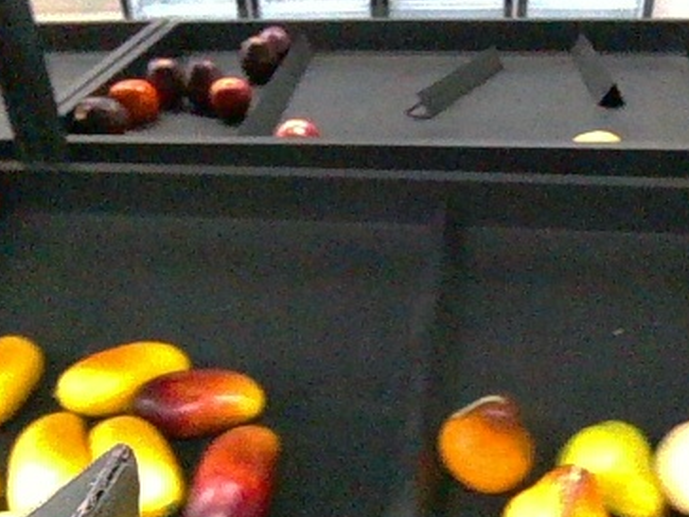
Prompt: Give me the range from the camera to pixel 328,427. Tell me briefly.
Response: In camera coordinates, pixel 328,427 has a depth of 69.1cm.

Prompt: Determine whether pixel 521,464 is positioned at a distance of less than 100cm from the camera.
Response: yep

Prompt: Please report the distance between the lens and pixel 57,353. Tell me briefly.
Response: Pixel 57,353 appears at a camera distance of 82.4cm.

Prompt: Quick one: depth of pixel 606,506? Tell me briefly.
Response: The range from the camera to pixel 606,506 is 56.4cm.

